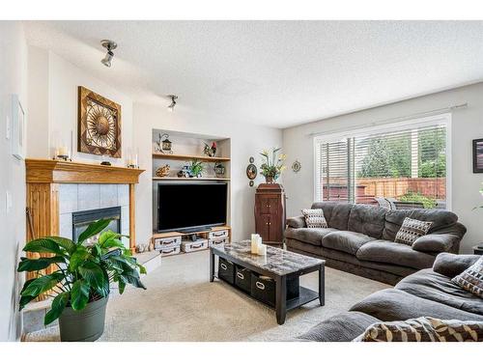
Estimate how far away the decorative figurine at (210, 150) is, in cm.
509.4
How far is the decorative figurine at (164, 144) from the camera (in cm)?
448.4
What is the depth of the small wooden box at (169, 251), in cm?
426.2
